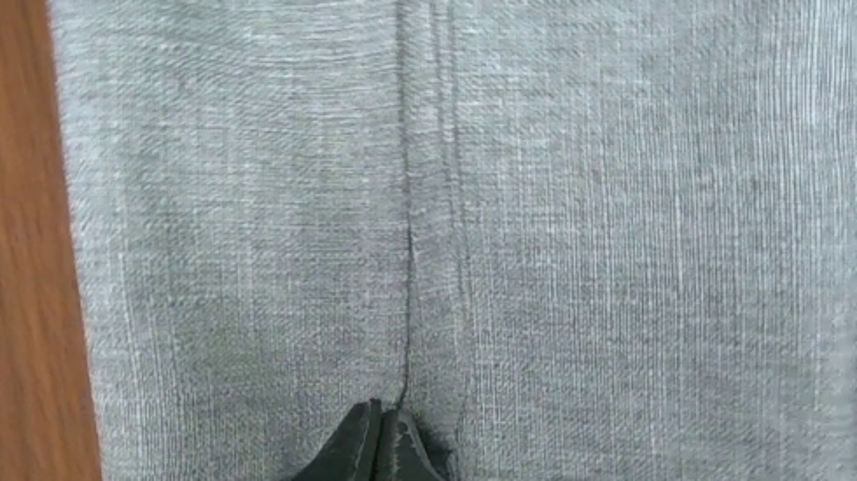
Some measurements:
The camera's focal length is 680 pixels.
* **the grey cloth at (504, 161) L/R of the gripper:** right
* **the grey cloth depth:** 5.6 in
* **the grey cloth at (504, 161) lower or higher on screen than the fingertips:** higher
